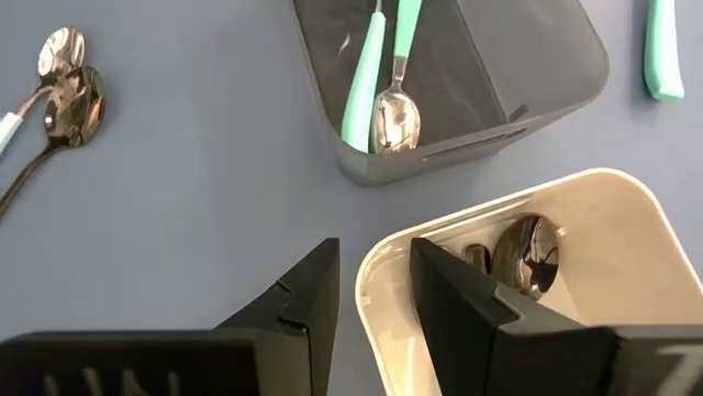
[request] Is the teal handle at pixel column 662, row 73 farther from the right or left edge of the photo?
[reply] Left.
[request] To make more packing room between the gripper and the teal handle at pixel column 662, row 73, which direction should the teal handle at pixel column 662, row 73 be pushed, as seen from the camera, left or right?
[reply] Right.
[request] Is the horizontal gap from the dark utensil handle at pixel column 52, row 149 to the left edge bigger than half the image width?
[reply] No.
